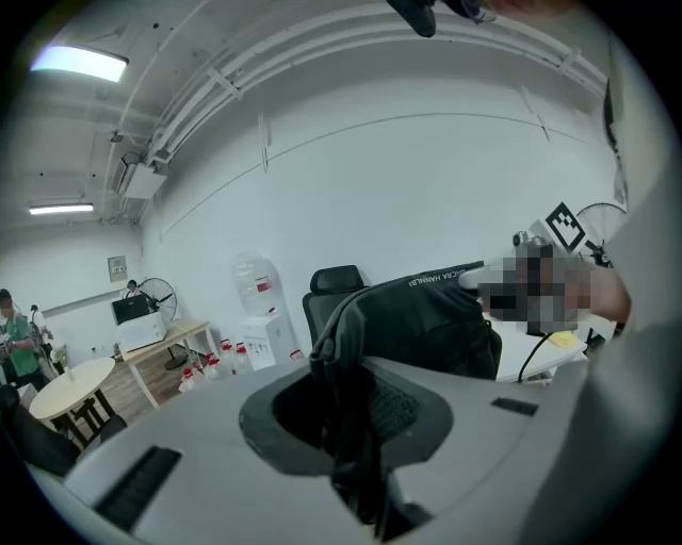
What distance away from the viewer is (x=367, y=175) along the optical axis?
981 mm

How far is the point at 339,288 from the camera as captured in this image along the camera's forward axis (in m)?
1.075

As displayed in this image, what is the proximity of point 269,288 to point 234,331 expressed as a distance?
947mm

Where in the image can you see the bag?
[344, 426]

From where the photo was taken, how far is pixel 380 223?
101.4 centimetres

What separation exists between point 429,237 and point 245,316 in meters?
1.798

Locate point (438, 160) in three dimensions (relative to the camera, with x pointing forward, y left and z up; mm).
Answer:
(831, -647, 746)

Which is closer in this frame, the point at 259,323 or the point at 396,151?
the point at 396,151

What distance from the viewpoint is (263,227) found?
1268 millimetres

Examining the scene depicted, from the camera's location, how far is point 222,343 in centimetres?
151.8

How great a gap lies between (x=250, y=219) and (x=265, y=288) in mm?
651

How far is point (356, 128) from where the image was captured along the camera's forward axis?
92.9cm

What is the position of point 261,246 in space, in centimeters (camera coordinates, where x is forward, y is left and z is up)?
(130.3, 67.9, 23.3)

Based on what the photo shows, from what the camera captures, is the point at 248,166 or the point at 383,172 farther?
the point at 248,166

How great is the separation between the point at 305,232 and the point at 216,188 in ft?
4.094

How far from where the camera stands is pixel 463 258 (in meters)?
0.900

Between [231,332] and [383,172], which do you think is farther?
[231,332]

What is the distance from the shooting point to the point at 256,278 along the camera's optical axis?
44.13 inches
